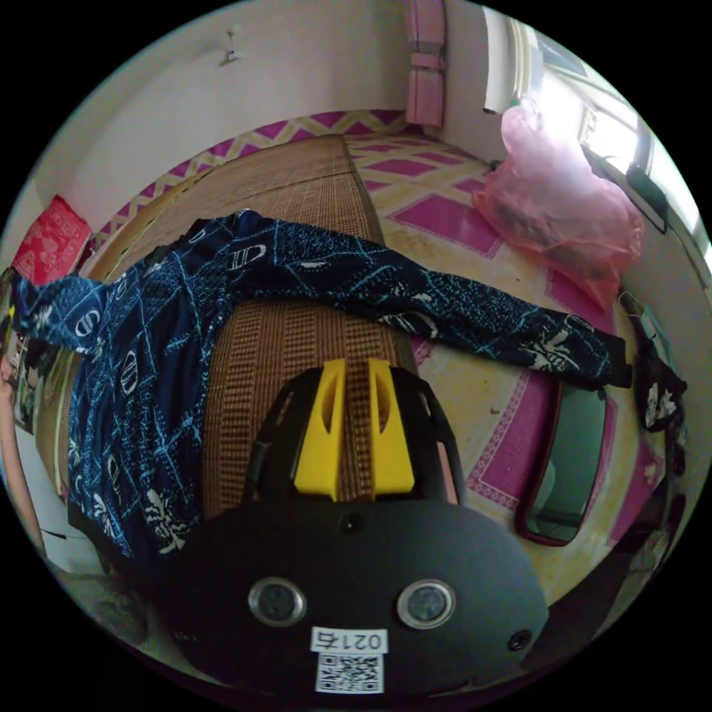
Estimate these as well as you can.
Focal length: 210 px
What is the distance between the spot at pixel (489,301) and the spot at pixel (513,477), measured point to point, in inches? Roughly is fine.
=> approx 9 inches
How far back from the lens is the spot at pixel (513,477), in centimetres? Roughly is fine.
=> Somewhere near 18 centimetres.
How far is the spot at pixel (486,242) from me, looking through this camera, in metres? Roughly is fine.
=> Approximately 0.35 metres.
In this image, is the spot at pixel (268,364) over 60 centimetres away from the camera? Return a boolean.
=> false
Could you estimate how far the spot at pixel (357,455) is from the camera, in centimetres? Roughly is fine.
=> I'd say 20 centimetres.
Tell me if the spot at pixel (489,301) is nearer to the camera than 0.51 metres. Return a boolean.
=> true
